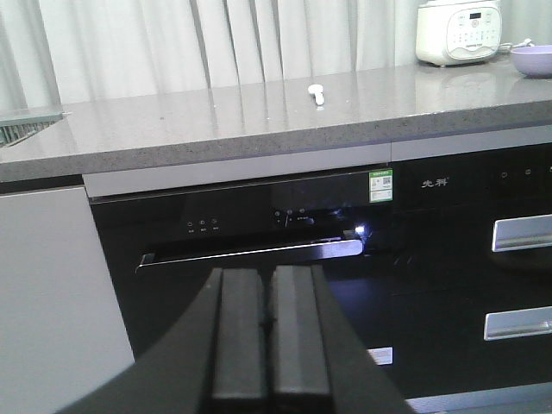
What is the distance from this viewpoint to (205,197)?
83.6 centimetres

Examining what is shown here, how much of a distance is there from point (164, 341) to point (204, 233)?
793mm

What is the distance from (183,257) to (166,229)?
6.7 cm

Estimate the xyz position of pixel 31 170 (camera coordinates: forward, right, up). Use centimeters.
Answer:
(81.1, -44.4, 3.6)

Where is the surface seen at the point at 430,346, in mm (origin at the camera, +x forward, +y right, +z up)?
(1005, 383, -367)

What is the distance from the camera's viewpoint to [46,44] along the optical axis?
1388mm

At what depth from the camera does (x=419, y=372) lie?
3.398 ft

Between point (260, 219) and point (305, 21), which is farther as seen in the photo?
point (305, 21)

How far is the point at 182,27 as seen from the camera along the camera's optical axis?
1329 mm

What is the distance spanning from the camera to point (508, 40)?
135.7 cm

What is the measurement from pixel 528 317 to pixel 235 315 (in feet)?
3.631

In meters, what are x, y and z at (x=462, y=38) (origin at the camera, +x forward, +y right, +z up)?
(1.167, 0.531, 0.410)

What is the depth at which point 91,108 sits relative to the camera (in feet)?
4.210

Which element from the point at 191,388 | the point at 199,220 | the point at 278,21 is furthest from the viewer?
the point at 278,21

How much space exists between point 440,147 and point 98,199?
2.194ft

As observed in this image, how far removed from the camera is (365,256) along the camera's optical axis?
0.904m

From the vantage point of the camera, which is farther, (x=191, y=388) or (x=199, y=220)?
(x=199, y=220)

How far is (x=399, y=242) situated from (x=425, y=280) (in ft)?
0.383

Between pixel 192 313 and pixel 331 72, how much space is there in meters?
1.371

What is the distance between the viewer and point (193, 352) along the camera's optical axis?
0.078 m

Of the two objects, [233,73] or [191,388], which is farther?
[233,73]

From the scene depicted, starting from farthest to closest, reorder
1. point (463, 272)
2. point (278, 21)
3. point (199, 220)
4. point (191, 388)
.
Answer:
point (278, 21) > point (463, 272) > point (199, 220) > point (191, 388)

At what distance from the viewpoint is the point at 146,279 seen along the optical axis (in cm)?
89.3
